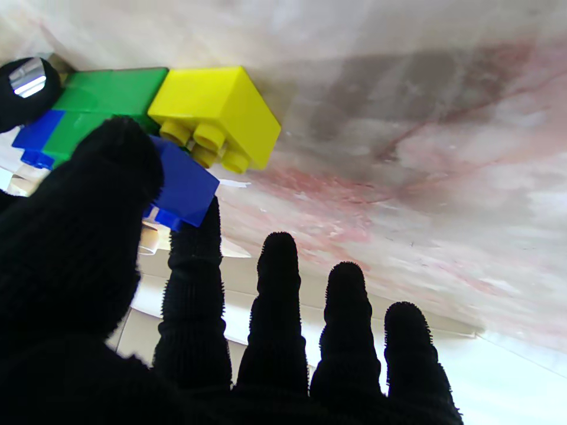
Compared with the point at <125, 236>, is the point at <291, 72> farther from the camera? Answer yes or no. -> Yes
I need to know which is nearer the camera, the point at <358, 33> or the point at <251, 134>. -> Between the point at <251, 134> and the point at <358, 33>, the nearer to the camera turns out to be the point at <358, 33>.
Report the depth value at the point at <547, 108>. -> The camera sees the point at <547, 108> at a depth of 0.084 metres.
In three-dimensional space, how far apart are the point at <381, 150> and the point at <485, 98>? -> Taking depth into account, the point at <381, 150> and the point at <485, 98> are 0.041 metres apart.
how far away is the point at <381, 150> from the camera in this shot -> The camera is separated from the point at <381, 150> by 0.125 metres.
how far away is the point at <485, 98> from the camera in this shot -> The distance between the lens and the point at <485, 98> is 0.087 metres.
